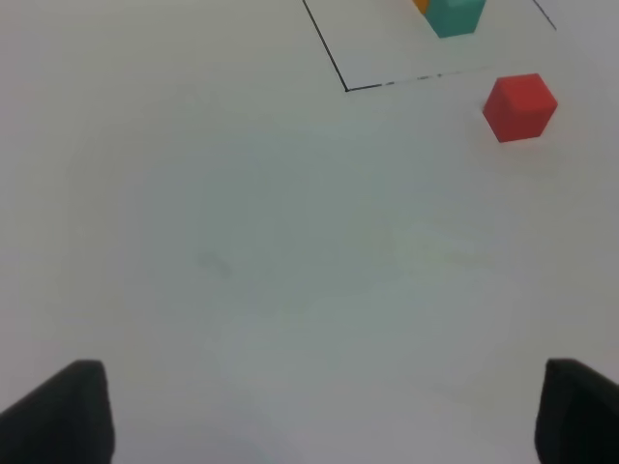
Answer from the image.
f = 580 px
What's the straight distance from the surface at (383, 430) over to the surface at (211, 443)? Measure in metres. Just the number.

0.104

In three-dimensional space, how far apart are the surface at (411, 336) and the surface at (395, 100)? Measure in metres. Just the number.

0.230

Estimate how far from the lens the surface at (300, 98) is. Measure in metres. Just the number.

0.523

What is the direct line distance between the surface at (300, 98) and the surface at (259, 330)? Measure in metres. Just the number.

0.228

Which one's further back, the surface at (383, 430) or the surface at (397, 244)?

surface at (397, 244)

Give the depth of the surface at (211, 443) relative to the camera. Measure in metres. Just the number.

0.349

Which one's further back, the surface at (395, 100) or the surface at (259, 330)?

surface at (395, 100)

What's the depth to the surface at (411, 336)? Measure in metres. Just the number.

0.397

